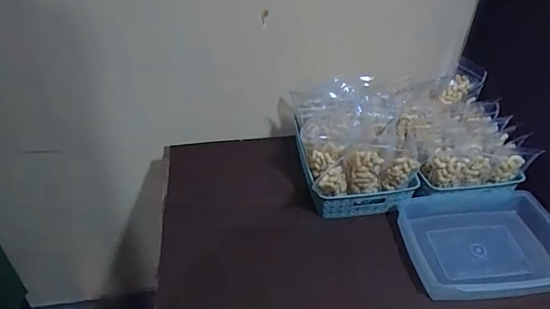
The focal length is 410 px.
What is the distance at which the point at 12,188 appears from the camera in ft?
3.845

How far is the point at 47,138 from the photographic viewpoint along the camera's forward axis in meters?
1.068

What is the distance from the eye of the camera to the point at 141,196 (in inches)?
49.31

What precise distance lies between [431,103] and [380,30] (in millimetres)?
271

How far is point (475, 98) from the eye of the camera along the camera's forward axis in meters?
1.009

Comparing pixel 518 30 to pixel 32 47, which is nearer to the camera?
pixel 32 47

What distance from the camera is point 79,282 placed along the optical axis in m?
1.383

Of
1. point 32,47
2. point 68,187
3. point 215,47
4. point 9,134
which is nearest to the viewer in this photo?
point 215,47

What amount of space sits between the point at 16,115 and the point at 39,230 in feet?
1.410

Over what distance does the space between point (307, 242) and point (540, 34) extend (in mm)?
690

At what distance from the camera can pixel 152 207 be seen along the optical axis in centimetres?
127.5

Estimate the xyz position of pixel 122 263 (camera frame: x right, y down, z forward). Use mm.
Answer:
(-506, 363, 1373)

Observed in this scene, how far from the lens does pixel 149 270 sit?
1.390 meters

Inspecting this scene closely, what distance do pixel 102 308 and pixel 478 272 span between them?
1.285m

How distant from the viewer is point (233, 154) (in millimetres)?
1082

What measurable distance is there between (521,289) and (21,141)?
3.890ft

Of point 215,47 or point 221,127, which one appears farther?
point 221,127

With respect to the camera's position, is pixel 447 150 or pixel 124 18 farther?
pixel 447 150

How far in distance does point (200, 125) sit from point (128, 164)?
277 mm

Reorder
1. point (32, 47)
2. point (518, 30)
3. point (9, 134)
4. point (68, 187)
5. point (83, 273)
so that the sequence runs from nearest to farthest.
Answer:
1. point (32, 47)
2. point (518, 30)
3. point (9, 134)
4. point (68, 187)
5. point (83, 273)

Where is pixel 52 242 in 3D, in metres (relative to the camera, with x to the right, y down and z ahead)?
(-0.695, 0.277, 1.297)

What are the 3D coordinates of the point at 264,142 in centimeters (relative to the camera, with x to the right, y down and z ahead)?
(-2.6, -3.2, 108.6)

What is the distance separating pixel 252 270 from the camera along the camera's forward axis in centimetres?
86.3
